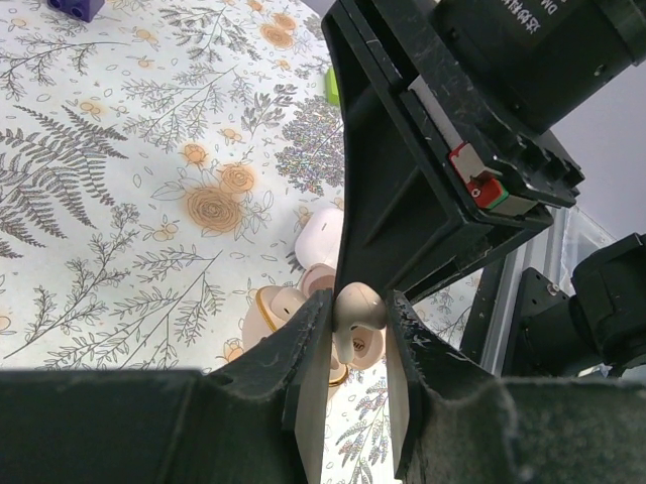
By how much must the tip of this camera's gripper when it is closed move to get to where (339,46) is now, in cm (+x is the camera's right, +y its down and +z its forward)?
(-0.6, -9.1, 1.0)

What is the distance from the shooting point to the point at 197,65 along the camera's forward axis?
1.419ft

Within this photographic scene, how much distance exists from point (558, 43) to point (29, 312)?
0.285 meters

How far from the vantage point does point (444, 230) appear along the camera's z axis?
12.4 centimetres

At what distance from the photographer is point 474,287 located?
42.6cm

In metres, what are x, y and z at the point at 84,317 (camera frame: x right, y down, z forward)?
(-0.139, 0.044, 0.266)

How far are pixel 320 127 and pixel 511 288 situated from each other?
26.7 cm

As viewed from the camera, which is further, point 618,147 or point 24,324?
point 618,147

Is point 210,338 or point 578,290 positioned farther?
point 578,290

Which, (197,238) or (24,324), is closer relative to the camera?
(24,324)

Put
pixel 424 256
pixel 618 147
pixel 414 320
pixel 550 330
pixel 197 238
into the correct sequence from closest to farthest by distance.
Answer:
pixel 414 320 → pixel 424 256 → pixel 197 238 → pixel 550 330 → pixel 618 147

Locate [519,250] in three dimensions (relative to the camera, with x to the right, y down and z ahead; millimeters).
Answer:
(233, 10, 495)

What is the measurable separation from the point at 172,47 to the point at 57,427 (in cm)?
46.2

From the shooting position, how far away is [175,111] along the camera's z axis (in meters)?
0.386

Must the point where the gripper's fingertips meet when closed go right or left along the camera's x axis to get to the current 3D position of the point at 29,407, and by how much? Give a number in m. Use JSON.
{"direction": "left", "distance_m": 0.034}

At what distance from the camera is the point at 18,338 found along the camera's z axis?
24.7 cm

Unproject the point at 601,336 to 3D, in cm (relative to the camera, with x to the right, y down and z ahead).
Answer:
(21.2, 7.2, 31.0)

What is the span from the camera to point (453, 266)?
0.534 ft

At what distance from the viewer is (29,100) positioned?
0.333 m

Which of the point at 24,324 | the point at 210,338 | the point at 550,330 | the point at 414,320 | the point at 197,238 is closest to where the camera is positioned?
the point at 414,320

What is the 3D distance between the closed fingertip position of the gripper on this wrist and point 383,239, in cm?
2.6

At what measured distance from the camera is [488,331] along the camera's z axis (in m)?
0.405

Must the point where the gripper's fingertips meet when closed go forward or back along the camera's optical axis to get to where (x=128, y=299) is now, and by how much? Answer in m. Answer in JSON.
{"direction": "forward", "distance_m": 0.133}

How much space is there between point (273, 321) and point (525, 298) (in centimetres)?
35.1

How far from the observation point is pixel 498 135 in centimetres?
11.1

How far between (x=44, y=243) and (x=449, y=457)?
0.964 feet

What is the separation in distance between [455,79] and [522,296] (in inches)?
14.97
